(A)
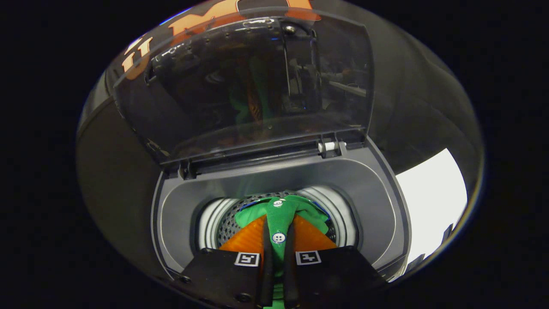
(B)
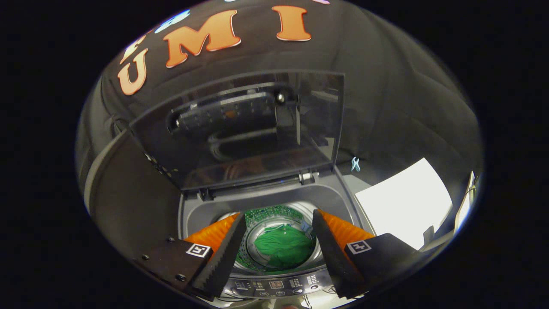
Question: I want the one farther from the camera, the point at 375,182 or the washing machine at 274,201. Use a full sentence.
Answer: Comparing the washing machine at 274,201 and the point at 375,182, the more distant object is the point at 375,182.

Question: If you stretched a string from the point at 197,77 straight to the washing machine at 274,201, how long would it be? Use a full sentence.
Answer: As the crow flies, the point at 197,77 to the washing machine at 274,201 is 27.1 in.

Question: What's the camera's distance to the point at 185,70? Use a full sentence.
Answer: The depth at the point at 185,70 is 16.3 in.

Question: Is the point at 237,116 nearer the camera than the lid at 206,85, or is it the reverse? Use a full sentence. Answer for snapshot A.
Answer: When the point at 237,116 and the lid at 206,85 are compared by distance to the camera, the closer is the lid at 206,85.

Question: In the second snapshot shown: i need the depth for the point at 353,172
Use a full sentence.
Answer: The distance from the camera to the point at 353,172 comes out to 43.0 in.

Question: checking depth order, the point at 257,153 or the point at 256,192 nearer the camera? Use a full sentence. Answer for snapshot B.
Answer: The nearer to the camera, of the point at 257,153 and the point at 256,192, is the point at 257,153.

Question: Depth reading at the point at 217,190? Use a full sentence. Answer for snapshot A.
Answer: The point at 217,190 sits 8.8 in from the camera.

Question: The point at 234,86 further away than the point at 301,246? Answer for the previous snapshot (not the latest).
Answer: Yes.

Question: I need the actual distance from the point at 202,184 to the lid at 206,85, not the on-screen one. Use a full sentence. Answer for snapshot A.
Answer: From the point at 202,184 to the lid at 206,85 it is 6.8 in.

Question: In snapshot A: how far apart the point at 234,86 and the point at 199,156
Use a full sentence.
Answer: The real-world distance between the point at 234,86 and the point at 199,156 is approximately 5.3 in.

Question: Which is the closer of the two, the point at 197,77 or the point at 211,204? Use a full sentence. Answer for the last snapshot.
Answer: Between the point at 197,77 and the point at 211,204, the one more in the foreground is the point at 211,204.

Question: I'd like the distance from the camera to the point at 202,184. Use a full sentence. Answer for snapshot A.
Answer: The depth at the point at 202,184 is 8.2 in.

